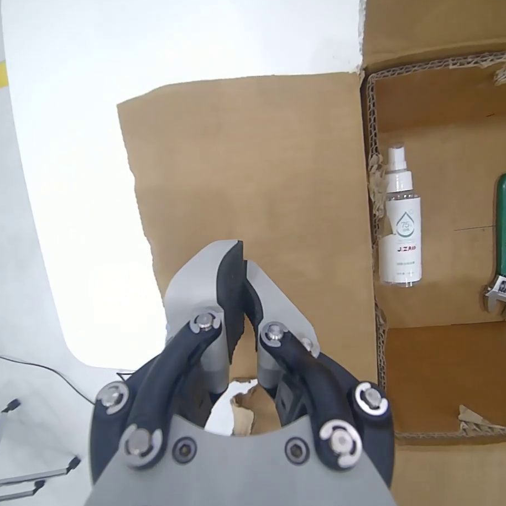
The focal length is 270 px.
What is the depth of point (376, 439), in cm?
6.5
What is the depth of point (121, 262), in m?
0.373
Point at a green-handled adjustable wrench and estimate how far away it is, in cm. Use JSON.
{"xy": [502, 288], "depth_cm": 27.0}
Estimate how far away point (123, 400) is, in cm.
7.2
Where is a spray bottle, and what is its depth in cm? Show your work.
Location: (399, 250)
Edge pixels: (400, 145), (400, 285)
Apparent size = 285 − 145 = 140 px
True size ≈ 13.6 cm
Depth = focal length × true size / apparent size = 270 × 13.6 / 140 = 26.2 cm
